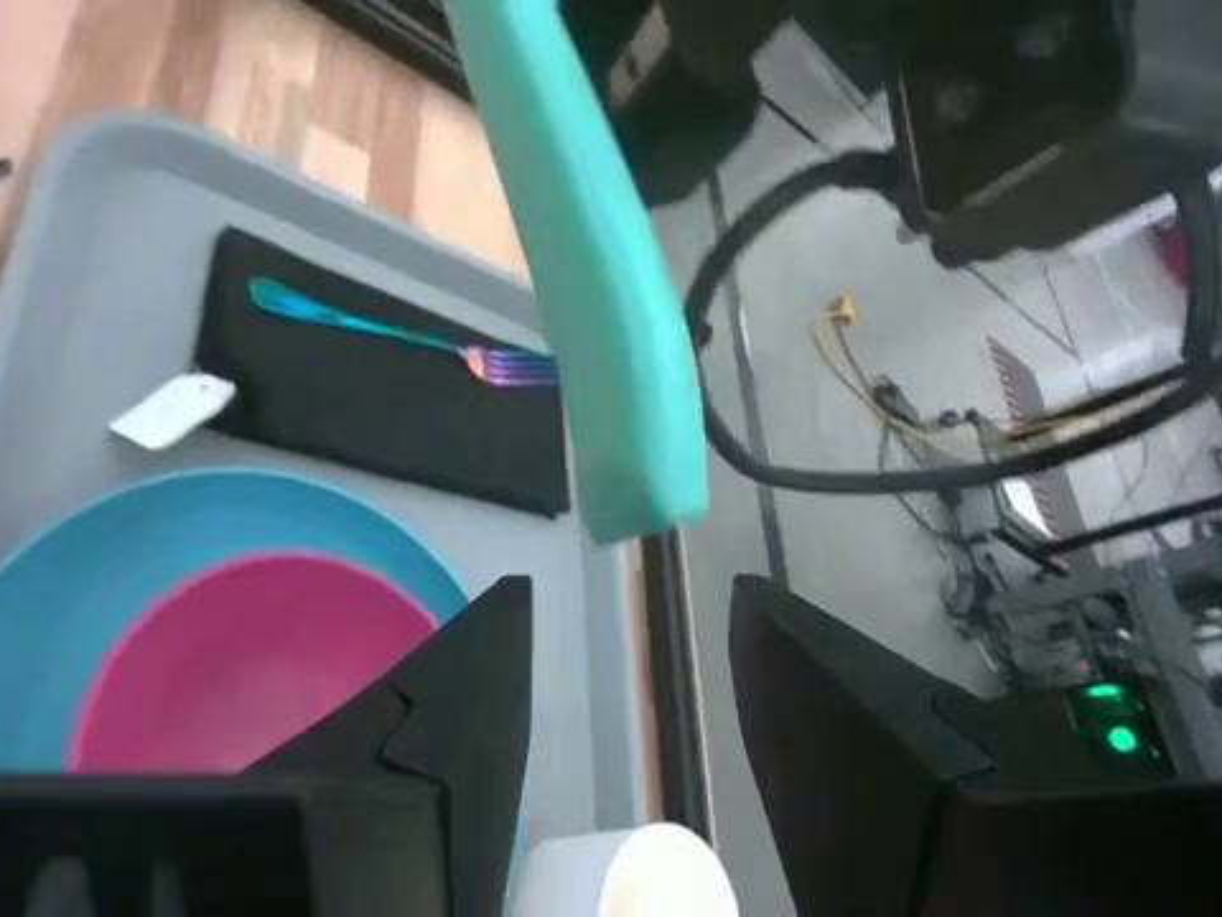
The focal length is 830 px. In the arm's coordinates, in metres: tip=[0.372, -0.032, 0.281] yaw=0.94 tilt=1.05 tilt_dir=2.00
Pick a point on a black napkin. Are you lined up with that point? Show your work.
Black napkin: at (383, 383)
Spot straight below the gripper: (75, 798)
Offset right in the image ~ 0.101 m
Offset up in the image ~ 0.228 m
Image right, in the arm's axes = (cos(yaw), sin(yaw)) = (cos(0.94), sin(0.94)) = (0.590, 0.808)
Image up, in the arm's axes = (-sin(yaw), cos(yaw)) = (-0.808, 0.590)
Move = offset right * image right + offset up * image up = 0.101 * (0.590, 0.808) + 0.228 * (-0.808, 0.590) = (-0.125, 0.216) m
Goal = tip + move = (0.372, -0.032) + (-0.125, 0.216) = (0.247, 0.184) m
Length of the move = sqrt((-0.125)**2 + 0.216**2) = 0.250 m
Lined up (within 0.02 m)? 0.250 >= 0.02, so no
